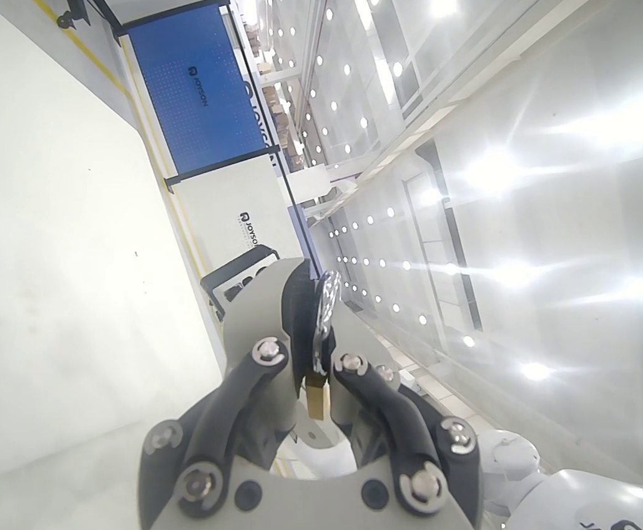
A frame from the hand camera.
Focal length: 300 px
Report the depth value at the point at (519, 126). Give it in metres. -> 3.606 metres
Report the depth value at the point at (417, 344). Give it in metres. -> 6.505 metres
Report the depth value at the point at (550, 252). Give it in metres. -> 3.636 metres
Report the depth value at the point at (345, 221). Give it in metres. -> 7.363 metres
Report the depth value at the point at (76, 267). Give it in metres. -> 0.309 metres
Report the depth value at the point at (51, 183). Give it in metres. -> 0.312 metres
